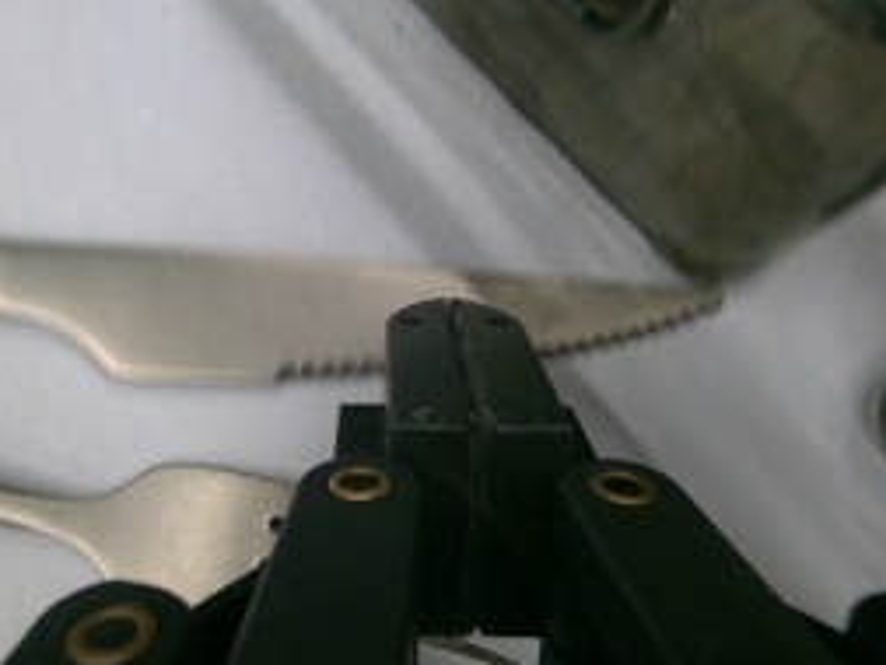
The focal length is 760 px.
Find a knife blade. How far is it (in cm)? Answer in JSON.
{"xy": [183, 316], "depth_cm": 11.9}
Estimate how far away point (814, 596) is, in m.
0.11
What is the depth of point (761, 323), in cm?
12.2
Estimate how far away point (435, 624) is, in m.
0.07
